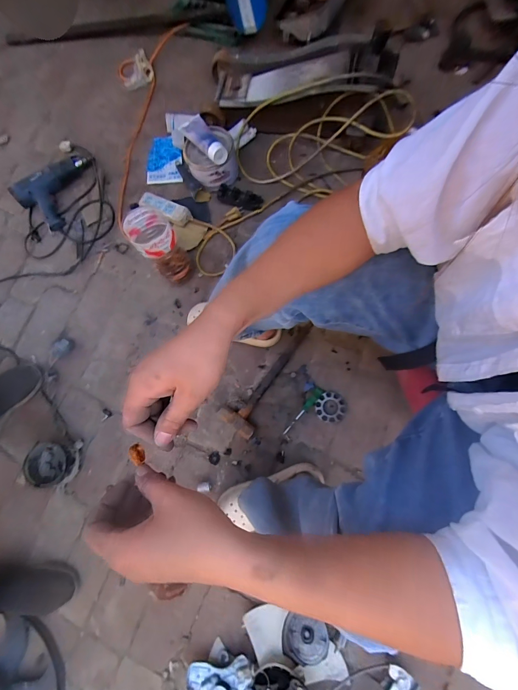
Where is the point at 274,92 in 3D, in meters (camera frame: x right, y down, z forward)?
(0.044, -0.737, 0.903)

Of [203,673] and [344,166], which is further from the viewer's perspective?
[344,166]

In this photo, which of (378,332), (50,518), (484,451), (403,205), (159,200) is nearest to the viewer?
(403,205)

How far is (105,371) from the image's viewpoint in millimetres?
875

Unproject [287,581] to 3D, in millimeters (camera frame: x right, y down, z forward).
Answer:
(21, 170, 222)

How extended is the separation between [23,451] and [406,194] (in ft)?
3.335

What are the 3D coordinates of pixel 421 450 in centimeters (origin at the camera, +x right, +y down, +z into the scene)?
(21.8, 14.2, 41.7)

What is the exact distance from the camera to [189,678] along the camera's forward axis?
665 millimetres

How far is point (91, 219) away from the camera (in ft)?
3.154

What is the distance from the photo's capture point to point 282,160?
944mm

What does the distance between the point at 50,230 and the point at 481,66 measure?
4.572 feet

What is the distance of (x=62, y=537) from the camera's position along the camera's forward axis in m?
0.779

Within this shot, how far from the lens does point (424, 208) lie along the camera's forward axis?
0.251m

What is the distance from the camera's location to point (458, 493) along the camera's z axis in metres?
0.337

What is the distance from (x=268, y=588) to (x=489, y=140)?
341 mm

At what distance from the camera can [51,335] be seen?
2.988 feet

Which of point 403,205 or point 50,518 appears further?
point 50,518

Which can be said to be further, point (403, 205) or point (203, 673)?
point (203, 673)

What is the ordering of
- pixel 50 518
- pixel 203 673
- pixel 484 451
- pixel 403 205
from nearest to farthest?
pixel 403 205 → pixel 484 451 → pixel 203 673 → pixel 50 518

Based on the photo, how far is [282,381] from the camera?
0.820 meters

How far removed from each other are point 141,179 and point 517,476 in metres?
1.177

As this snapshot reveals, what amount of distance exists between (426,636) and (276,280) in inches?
11.95

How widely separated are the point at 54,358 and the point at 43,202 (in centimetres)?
49.9
